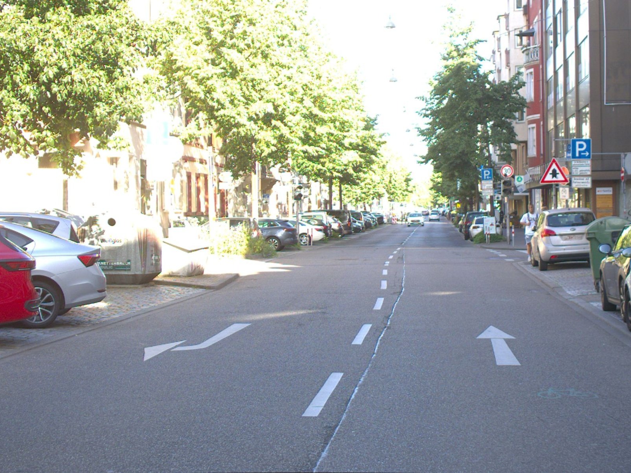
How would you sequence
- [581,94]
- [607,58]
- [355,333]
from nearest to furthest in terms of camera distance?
[355,333] < [607,58] < [581,94]

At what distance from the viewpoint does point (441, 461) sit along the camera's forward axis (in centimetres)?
853

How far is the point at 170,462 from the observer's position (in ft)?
27.7

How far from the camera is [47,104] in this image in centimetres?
2888

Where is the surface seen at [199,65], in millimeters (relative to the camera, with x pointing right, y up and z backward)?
(-4183, 6140, -48701)

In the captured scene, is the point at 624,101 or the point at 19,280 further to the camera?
the point at 624,101

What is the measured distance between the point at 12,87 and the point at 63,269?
7.46m

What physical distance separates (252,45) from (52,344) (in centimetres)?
3451

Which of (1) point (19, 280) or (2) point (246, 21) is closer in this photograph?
(1) point (19, 280)

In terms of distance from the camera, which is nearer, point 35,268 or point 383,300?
point 35,268

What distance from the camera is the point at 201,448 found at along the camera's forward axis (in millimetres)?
8893

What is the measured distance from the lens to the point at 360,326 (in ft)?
61.6

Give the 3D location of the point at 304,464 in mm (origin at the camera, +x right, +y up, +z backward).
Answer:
(-69, -1384, -8235)

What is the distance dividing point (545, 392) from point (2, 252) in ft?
21.4

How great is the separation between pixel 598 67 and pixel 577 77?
8567mm

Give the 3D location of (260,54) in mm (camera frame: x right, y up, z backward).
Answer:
(-2061, 6836, -50890)

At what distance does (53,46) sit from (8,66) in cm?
353

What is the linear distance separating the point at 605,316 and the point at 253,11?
30.4 meters

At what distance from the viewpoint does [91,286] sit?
1815 cm

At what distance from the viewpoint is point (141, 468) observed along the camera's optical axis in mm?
8174

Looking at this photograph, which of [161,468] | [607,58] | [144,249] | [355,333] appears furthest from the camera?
[607,58]

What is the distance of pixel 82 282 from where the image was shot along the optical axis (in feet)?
59.4

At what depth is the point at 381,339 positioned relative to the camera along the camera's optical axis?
16.9 m
